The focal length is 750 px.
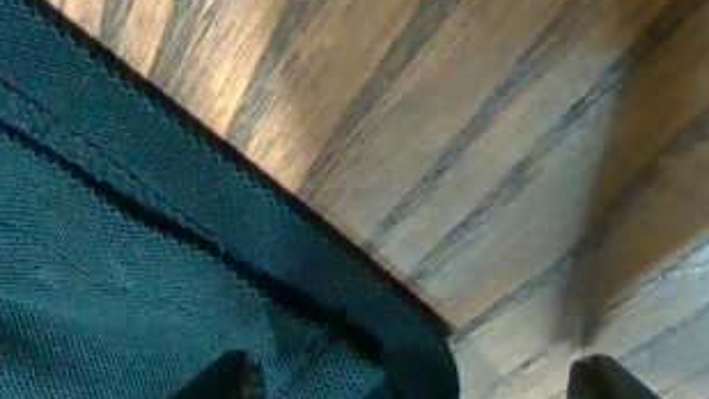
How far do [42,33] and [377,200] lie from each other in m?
0.04

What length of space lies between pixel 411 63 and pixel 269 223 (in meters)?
0.03

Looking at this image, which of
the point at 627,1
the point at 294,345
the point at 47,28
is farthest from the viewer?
the point at 294,345

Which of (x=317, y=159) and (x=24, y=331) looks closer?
(x=317, y=159)

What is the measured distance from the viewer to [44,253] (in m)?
0.11

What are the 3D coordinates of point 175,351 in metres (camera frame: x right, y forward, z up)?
(-0.027, 0.120, -0.023)

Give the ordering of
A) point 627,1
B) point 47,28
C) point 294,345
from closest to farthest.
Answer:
point 627,1 → point 47,28 → point 294,345

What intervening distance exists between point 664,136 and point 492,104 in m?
0.02

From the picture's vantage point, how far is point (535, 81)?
0.07 m

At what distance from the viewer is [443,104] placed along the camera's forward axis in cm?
7.8

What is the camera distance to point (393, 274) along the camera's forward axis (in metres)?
0.10

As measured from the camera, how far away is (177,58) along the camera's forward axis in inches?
3.29

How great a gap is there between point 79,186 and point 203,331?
0.03 metres

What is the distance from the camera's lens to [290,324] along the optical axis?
0.11 metres

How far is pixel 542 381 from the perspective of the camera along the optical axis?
110 millimetres

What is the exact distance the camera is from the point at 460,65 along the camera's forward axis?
7.4 cm

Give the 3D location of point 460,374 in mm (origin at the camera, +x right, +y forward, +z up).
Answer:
(16, 114, -26)

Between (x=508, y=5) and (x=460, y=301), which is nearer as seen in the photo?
(x=508, y=5)

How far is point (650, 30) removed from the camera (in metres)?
0.07

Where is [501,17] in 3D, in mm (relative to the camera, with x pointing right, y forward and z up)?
(14, 69, 17)

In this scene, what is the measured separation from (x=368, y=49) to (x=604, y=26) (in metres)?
0.02

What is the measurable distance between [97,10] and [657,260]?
2.74 inches
